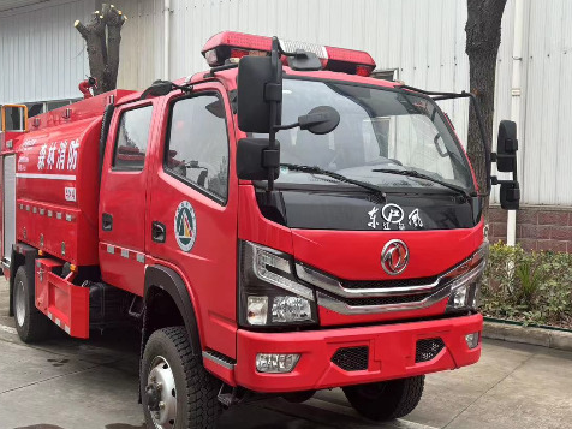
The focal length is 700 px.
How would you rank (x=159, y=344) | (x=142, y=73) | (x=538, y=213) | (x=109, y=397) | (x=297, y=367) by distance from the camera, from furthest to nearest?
1. (x=142, y=73)
2. (x=538, y=213)
3. (x=109, y=397)
4. (x=159, y=344)
5. (x=297, y=367)

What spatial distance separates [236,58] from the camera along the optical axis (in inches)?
179

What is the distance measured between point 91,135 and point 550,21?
6.83m

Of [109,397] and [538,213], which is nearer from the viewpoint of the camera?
[109,397]

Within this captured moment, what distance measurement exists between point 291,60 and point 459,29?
695 centimetres

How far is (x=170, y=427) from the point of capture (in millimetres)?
4231

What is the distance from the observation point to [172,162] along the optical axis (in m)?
4.54

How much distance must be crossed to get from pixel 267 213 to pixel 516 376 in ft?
12.2

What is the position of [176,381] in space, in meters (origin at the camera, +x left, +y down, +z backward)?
(0.65, 0.99, -4.14)

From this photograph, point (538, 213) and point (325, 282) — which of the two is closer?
point (325, 282)

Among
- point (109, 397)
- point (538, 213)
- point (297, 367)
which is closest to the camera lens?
point (297, 367)

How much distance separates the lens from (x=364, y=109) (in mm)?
4422

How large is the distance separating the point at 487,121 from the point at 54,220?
4.93 meters

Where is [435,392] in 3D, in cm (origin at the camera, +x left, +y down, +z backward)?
(-124, 148, -586)

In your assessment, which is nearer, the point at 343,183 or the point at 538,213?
the point at 343,183

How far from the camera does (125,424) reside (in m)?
4.93

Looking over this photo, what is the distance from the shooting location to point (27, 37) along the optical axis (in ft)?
54.7

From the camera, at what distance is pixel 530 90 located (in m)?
9.84

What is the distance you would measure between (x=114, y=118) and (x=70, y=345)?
2.75 m

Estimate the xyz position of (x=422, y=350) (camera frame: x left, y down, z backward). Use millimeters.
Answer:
(-780, 778, -4047)

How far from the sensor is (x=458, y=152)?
4570mm

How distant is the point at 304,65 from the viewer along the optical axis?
4156 mm

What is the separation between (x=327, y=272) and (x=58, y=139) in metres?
3.59
